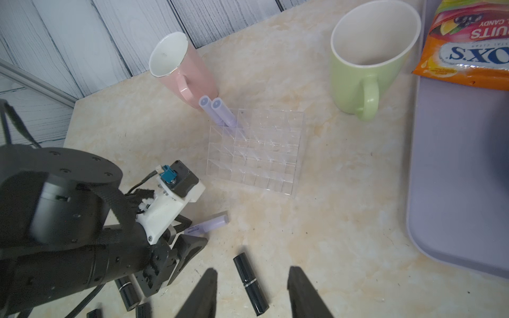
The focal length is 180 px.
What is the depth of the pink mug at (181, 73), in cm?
29.6
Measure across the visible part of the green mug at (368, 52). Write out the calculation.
Physical size ≈ 8.3 cm
Endpoints: (332, 33), (399, 70)
Apparent size = sqrt((399 - 332)^2 + (70 - 33)^2) = 77 px
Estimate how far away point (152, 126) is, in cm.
43.0
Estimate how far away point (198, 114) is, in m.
0.39
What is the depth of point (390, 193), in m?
0.23
